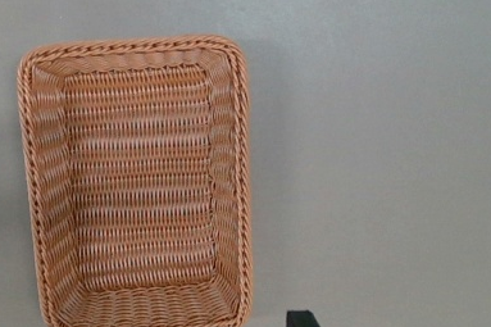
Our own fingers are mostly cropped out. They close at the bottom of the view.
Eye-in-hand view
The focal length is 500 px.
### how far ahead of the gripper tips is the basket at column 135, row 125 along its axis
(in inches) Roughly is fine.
Around 17 in

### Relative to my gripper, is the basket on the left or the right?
Left

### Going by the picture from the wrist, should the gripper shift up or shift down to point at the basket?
Up

